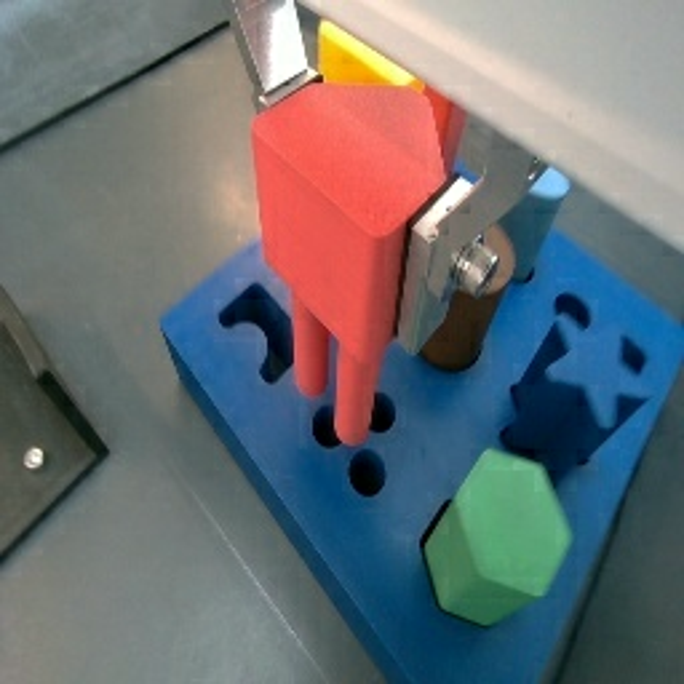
Along the camera's viewing axis, the spot at pixel column 292, row 113 is 5 inches out.
Measured from the camera, the spot at pixel column 129, row 311 is 12 inches away.
Seen from the camera, the spot at pixel column 607, row 418 lies at a depth of 7 inches.
Of the spot at pixel column 351, row 396 and the spot at pixel column 586, row 589, the one farther from the camera is the spot at pixel column 586, row 589.
Of the spot at pixel column 396, row 375 and the spot at pixel column 97, row 412, the shallower in depth is the spot at pixel column 396, row 375.
As the crow flies, the spot at pixel column 351, row 396 to the spot at pixel column 607, row 418 is 4 inches.
